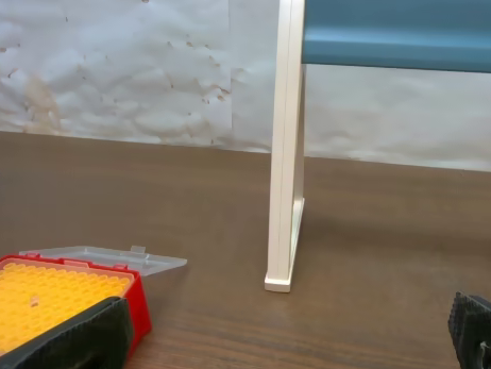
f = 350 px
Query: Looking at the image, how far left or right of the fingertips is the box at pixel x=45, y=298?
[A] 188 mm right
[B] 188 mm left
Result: B
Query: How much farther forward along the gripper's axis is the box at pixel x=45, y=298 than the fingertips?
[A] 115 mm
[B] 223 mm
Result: A
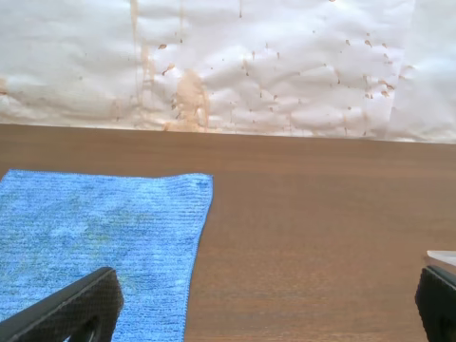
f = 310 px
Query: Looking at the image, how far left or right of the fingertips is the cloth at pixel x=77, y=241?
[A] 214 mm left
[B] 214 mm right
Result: A
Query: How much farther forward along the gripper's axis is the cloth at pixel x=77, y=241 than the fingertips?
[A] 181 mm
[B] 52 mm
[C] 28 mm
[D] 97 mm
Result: A
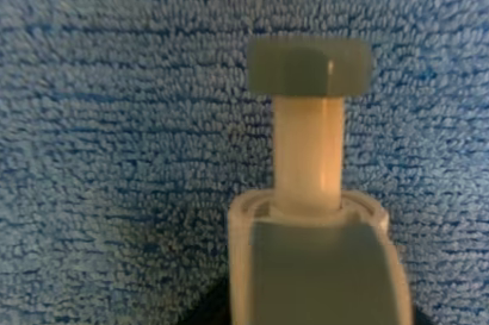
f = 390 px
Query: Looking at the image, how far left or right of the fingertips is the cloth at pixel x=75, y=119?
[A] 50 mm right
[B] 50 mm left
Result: B
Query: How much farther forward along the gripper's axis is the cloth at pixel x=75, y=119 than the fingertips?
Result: 9 mm
